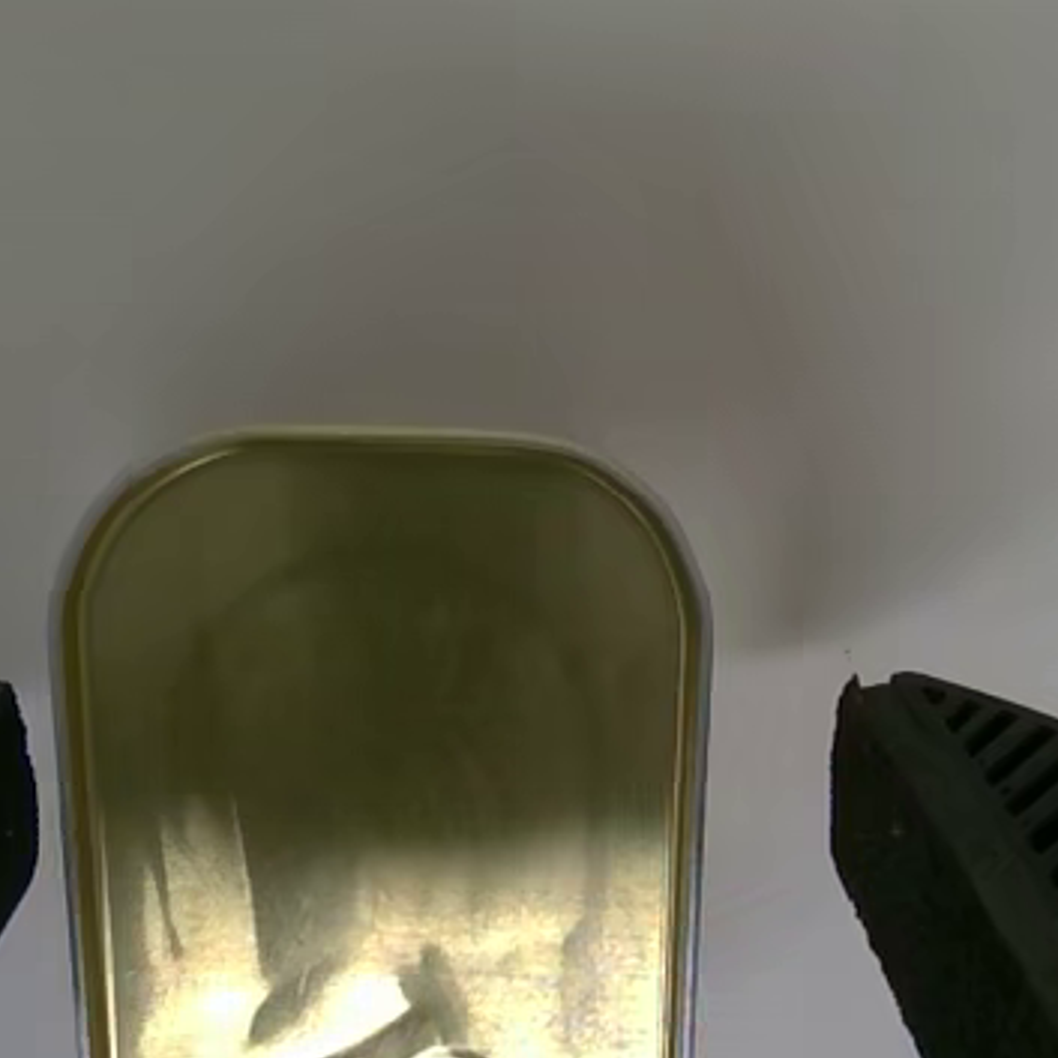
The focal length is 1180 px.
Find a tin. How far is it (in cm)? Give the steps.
Position in the image: (382, 789)
Opposite edges: (70, 894), (696, 894)
Size in pixels = 696 - 70 = 626 px
Actual size ≈ 5.6 cm
Depth = focal length · actual size / size in pixels = 1180 · 5.6 / 626 = 10.6 cm
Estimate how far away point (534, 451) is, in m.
0.10
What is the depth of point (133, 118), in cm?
13.6
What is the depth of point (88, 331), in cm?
14.0
